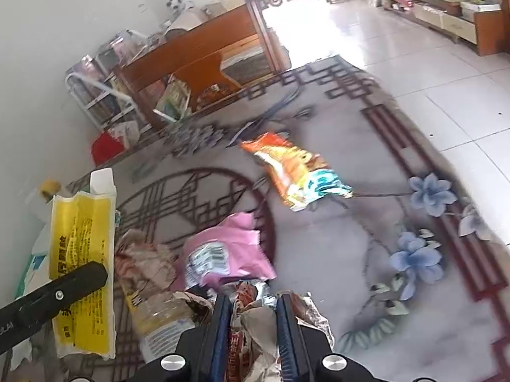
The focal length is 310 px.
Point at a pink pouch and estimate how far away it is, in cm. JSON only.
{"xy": [222, 251], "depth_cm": 29.3}
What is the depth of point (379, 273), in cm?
28.5
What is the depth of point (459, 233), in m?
0.266
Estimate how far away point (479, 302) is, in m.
0.218
